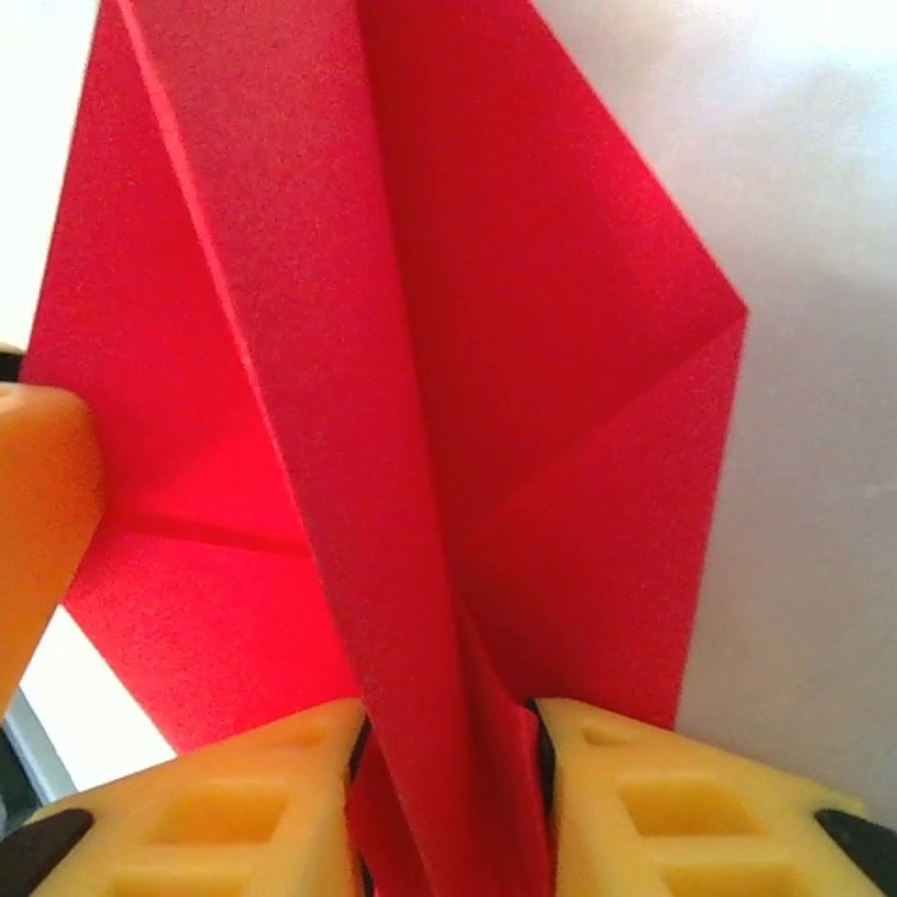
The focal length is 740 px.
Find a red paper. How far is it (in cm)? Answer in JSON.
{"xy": [395, 335], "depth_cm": 7.8}
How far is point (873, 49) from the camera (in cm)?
6.2
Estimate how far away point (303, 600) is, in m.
0.104
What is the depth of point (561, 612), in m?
0.085
